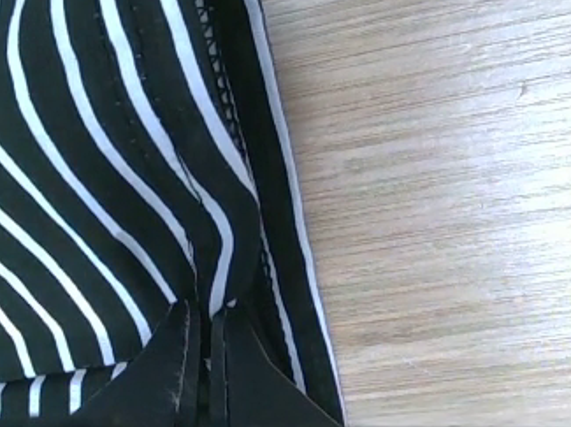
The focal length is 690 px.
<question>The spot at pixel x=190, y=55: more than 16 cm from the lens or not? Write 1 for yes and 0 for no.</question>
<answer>0</answer>
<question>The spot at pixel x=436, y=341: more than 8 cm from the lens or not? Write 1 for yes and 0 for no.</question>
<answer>1</answer>
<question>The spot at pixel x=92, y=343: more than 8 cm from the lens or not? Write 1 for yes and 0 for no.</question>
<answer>1</answer>
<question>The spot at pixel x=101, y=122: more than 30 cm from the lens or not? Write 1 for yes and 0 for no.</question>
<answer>0</answer>
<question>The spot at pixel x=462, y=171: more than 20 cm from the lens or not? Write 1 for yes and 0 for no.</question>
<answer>0</answer>
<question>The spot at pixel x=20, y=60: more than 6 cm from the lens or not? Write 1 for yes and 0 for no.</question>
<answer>1</answer>
